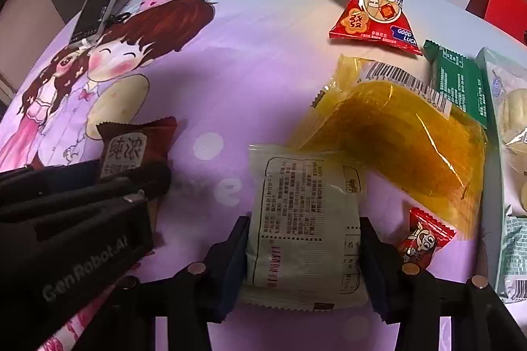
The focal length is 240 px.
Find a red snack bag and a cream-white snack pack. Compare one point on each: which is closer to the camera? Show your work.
Red snack bag: at (375, 16), depth ≈ 15.9 cm
Cream-white snack pack: at (306, 223), depth ≈ 10.6 cm
Depths: 10.6 < 15.9
Answer: cream-white snack pack
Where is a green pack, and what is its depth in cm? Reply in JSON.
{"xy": [458, 81], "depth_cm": 13.9}
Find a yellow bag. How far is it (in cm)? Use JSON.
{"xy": [399, 132], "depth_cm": 10.2}
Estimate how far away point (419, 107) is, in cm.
9.8
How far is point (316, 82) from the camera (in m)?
0.161
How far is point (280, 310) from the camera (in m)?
0.104
